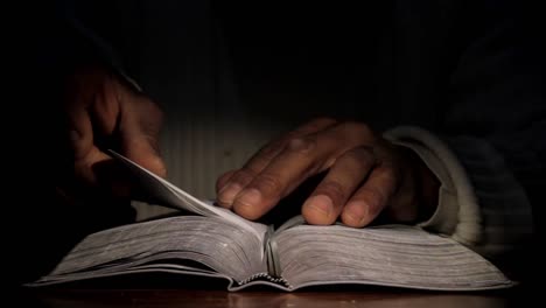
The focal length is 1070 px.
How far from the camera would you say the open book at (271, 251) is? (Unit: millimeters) 648 mm from the camera.
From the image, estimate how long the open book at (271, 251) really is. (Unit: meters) Estimated 0.280 m.
